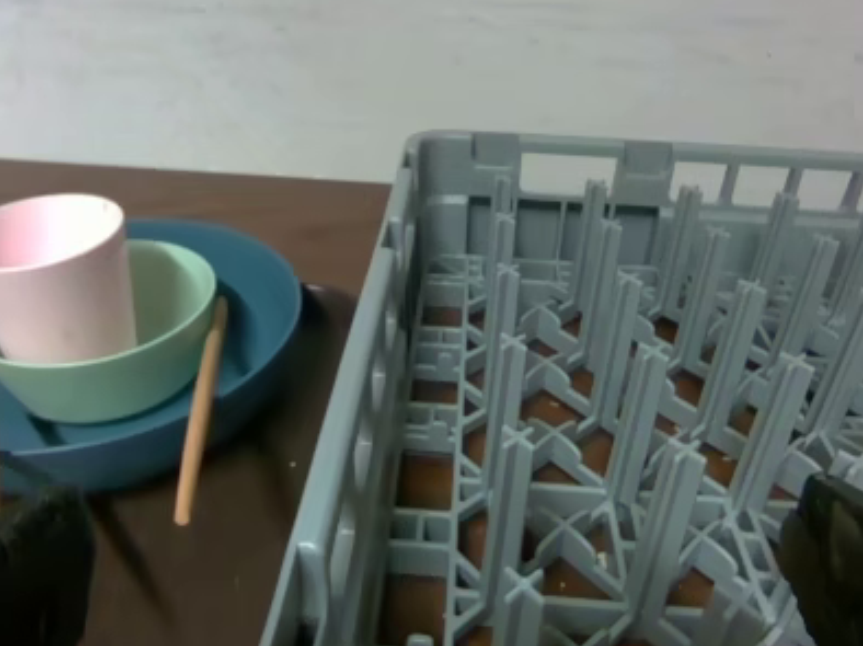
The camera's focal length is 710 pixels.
How far must the end effector move forward until its tips are level with the cup at <47, 274>, in millimeters? Write numbers in words.
two hundred one millimetres

Which side would I find the cup at <47, 274> on relative to my fingers, left or right?
left

